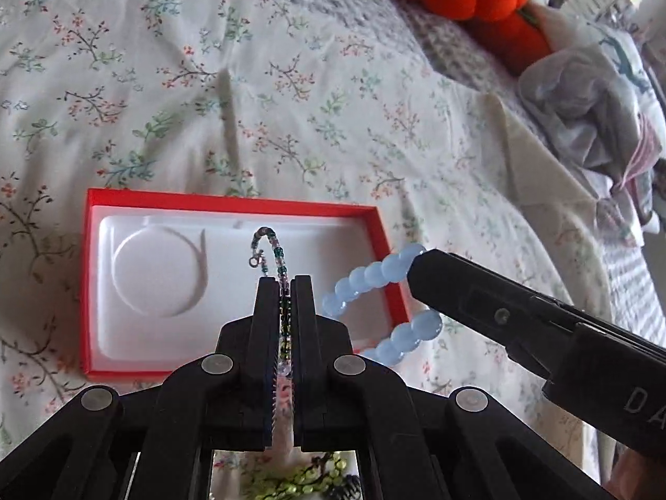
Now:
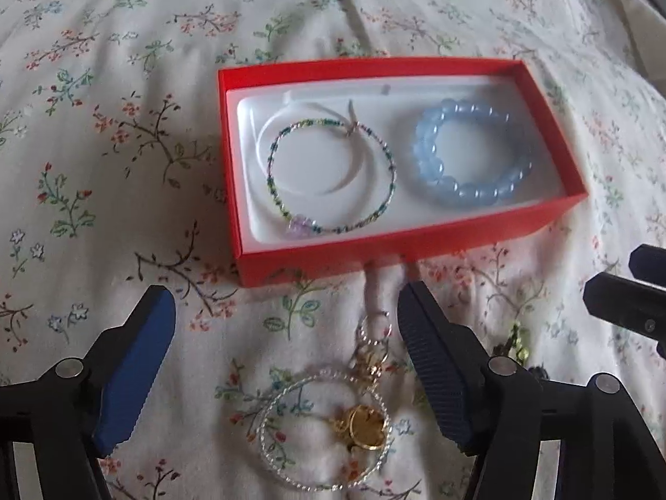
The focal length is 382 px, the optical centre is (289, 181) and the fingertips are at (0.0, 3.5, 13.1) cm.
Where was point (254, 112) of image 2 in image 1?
[114, 230]
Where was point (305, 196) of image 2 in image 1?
[151, 317]
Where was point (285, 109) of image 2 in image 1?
[143, 230]
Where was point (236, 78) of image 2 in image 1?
[103, 197]
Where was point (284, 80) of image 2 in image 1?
[146, 205]
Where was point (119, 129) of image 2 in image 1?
out of view
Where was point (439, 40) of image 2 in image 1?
[306, 164]
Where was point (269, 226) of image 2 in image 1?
[116, 341]
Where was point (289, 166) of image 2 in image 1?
[139, 287]
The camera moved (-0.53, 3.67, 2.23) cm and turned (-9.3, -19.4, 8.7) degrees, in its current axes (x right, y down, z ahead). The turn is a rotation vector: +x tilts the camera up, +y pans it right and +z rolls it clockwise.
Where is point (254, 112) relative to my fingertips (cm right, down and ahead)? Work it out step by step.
Same point in image 1: (114, 230)
Lens distortion: too large to triangulate
Depth by eye ≈ 18.4 cm
Right of the camera = (x - centre x) * depth / focal length = (254 - 289) * 18.4 / 382 = -1.7 cm
Down from the camera = (y - centre y) * depth / focal length = (112 - 181) * 18.4 / 382 = -3.3 cm
Offset = (right, down, depth) - fingertips = (-1.7, -3.3, 18.4) - (0.0, 3.5, 13.1) = (-1.7, -6.8, 5.3) cm
If I closed now, would that point be between the fingertips? no
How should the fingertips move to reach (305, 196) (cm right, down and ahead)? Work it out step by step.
Same point in image 1: (151, 317)
Lens distortion: too large to triangulate
Depth by eye ≈ 17.3 cm
Right of the camera = (x - centre x) * depth / focal length = (305 - 289) * 17.3 / 382 = 0.7 cm
Down from the camera = (y - centre y) * depth / focal length = (196 - 181) * 17.3 / 382 = 0.7 cm
Offset = (right, down, depth) - fingertips = (0.7, 0.7, 17.3) - (0.0, 3.5, 13.1) = (0.7, -2.8, 4.2) cm
If I closed now, would that point be between the fingertips? no
